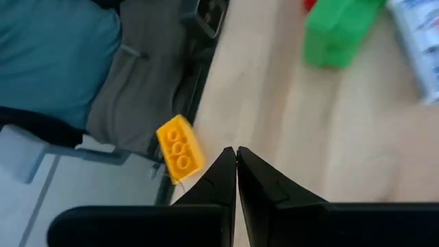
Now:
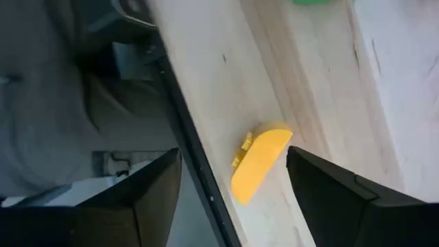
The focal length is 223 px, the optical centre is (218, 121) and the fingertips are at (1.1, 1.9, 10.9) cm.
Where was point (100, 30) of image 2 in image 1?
[184, 20]
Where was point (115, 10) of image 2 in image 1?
[194, 11]
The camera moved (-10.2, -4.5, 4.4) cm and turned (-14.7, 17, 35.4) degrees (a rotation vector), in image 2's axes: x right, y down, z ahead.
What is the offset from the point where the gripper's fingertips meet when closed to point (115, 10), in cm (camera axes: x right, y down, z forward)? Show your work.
In image 1: (194, 11)
Lens distortion: small
Without the rotation = (194, 11) rotated by (14.7, -17, -35.4) degrees = (12, -19)
Parallax in x = 12 − 115 = -103 px
Pixels from centre = 12 − 218 = -206 px
Depth = (focal length × move right − pixels from centre × move ahead) ÷ parallax = (223 × (-10.2) − (-206) × 4.4) ÷ (-103) = (-2274.6 − (-906.4)) ÷ (-103) = -1368.2 ÷ (-103) = 13.3 cm
Right of the camera = (x − centre x) × depth ÷ focal length = (115 − 218) × 13.3 ÷ 223 = -6.1 cm
Down from the camera = (y − centre y) × depth ÷ focal length = (10 − 121) × 13.3 ÷ 223 = -6.6 cm
From the fingertips = (right, down, depth) − fingertips = (-6.1, -6.6, 13.3) − (1.1, 1.9, 10.9) = (-7.2, -8.5, 2.4) cm
Between the fingers? no
